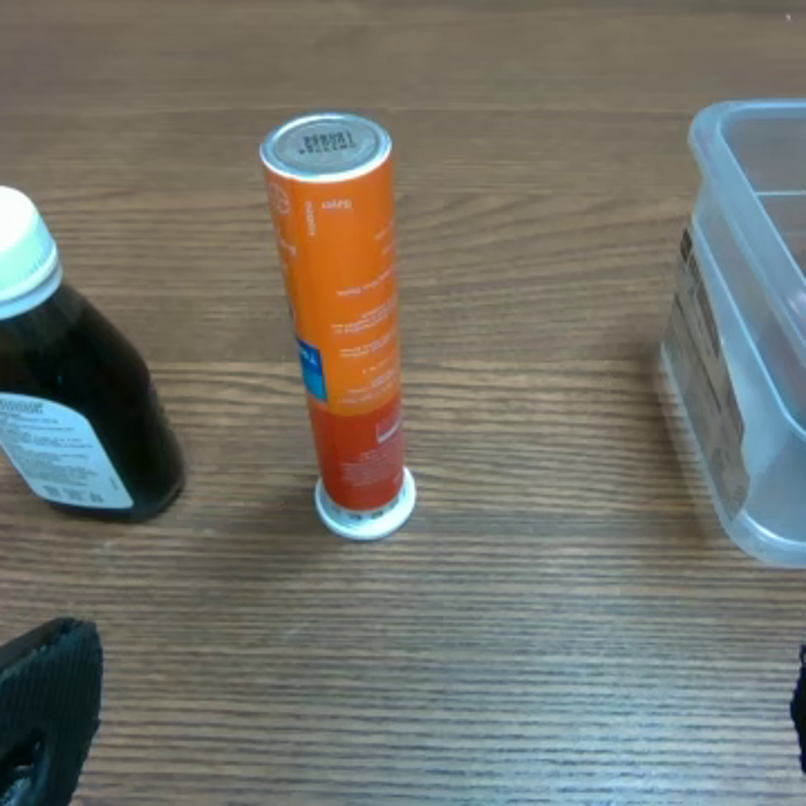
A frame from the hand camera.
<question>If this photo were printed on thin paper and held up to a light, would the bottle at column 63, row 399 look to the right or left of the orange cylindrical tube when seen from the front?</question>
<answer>left</answer>
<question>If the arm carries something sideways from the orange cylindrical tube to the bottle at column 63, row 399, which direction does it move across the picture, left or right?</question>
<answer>left</answer>
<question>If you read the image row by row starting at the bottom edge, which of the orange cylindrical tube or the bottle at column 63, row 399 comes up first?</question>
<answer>the bottle</answer>
